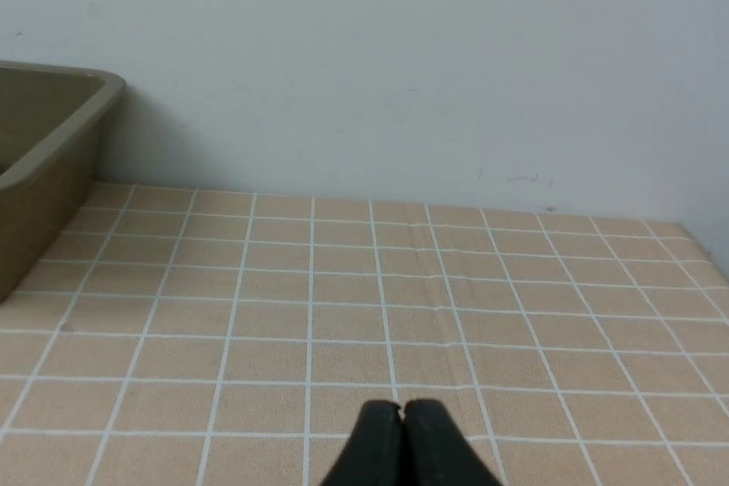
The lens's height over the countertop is two hundred fifty-five millimetres.
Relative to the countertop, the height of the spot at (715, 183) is thirty-nine millimetres.
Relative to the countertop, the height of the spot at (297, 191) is zero millimetres.
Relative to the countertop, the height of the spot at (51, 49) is one hundred millimetres.
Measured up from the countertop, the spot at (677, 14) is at one hundred seventy-one millimetres.
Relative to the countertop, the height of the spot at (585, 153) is fifty-seven millimetres.
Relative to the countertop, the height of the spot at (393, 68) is one hundred eleven millimetres.
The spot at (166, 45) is one hundred twelve millimetres above the countertop.
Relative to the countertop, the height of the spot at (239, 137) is forty-four millimetres.
